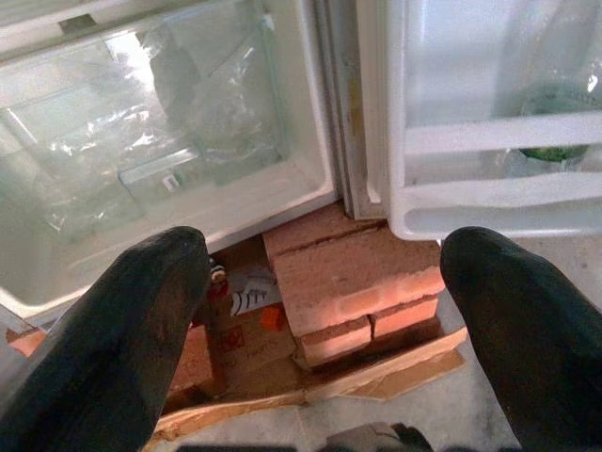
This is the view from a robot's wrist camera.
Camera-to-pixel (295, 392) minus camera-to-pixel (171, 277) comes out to 0.419 meters.
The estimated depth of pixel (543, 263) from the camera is 0.072 meters.
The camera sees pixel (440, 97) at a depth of 0.335 meters.
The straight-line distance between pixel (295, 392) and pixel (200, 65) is 0.412 meters.
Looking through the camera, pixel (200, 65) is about 0.422 meters away.
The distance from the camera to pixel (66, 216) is 0.487 meters.
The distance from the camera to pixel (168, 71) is 0.416 meters.
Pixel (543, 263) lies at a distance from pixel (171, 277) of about 0.071 meters.
